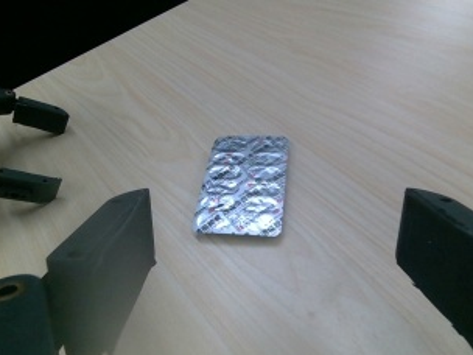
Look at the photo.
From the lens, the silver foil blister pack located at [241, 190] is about 9 inches away.
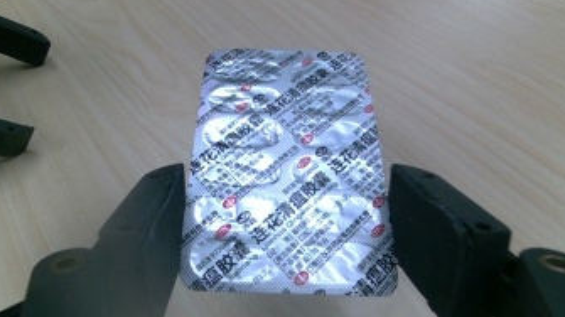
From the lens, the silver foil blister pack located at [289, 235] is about 3 inches away.
